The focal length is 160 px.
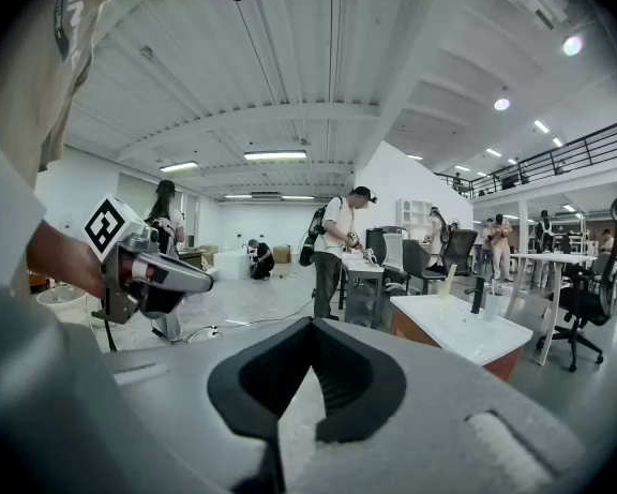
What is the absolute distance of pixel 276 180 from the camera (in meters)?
4.55

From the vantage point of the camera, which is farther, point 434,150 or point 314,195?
point 434,150

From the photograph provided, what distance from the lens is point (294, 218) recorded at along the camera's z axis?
4881mm

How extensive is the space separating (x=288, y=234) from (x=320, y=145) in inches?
110.45

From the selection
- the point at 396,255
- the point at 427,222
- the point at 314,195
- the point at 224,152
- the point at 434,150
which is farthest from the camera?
the point at 434,150

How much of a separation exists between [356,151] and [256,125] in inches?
75.94

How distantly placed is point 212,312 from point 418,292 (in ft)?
9.69

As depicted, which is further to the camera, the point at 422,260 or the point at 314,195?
the point at 314,195

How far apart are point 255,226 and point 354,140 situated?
3708 mm

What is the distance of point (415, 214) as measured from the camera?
359.5cm

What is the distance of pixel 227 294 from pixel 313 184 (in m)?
3.61

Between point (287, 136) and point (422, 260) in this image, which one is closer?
point (422, 260)

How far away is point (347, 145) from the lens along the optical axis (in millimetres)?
2660

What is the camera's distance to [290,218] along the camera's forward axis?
4.89 metres

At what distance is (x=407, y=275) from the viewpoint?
1.85m

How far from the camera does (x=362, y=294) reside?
1.81 m

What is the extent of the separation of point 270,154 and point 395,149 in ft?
11.05

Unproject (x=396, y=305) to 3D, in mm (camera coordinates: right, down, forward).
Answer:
(461, 313, 762)

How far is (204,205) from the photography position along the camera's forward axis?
16.080 feet

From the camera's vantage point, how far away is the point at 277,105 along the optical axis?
1.70m

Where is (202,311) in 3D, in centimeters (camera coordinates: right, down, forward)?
(-149.8, 92.3, 200.5)

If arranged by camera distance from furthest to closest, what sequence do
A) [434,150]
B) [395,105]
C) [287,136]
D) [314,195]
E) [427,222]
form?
1. [434,150]
2. [314,195]
3. [427,222]
4. [287,136]
5. [395,105]

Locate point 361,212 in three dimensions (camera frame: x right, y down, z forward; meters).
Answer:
(1.144, -0.737, 3.340)
